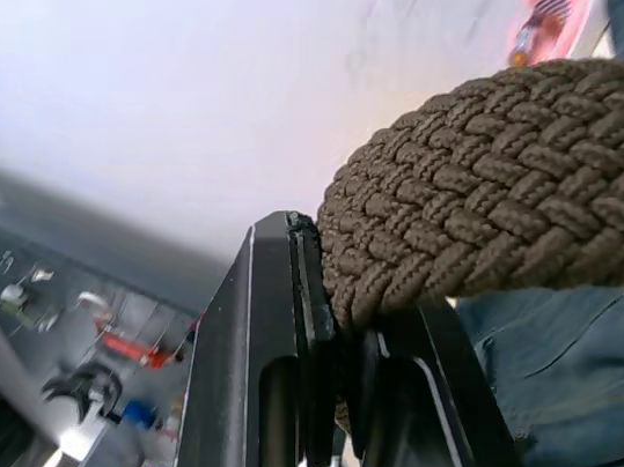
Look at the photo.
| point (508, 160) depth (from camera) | 6.2 cm |
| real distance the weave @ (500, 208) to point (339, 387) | 3.4 cm |
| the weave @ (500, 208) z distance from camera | 6.1 cm |
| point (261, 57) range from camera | 66.3 cm |
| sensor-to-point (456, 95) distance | 7.0 cm |
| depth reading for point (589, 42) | 42.5 cm |
